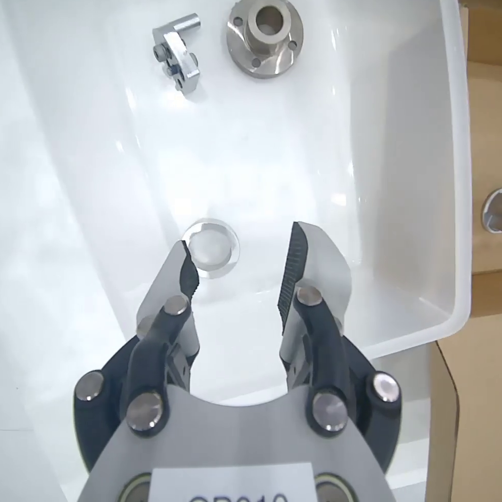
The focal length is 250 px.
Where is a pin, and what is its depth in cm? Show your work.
Location: (178, 56)
Endpoints: (176, 20), (176, 87)
Apparent span = 87 - 20 = 67 px
Actual span ≈ 4.4 cm
Depth = focal length × actual span / apparent span = 250 × 4.4 / 67 = 16.4 cm
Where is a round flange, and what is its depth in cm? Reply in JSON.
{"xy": [265, 35], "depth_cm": 16.2}
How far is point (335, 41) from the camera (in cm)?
18.7
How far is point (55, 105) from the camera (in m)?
0.179
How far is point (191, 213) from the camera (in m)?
0.207
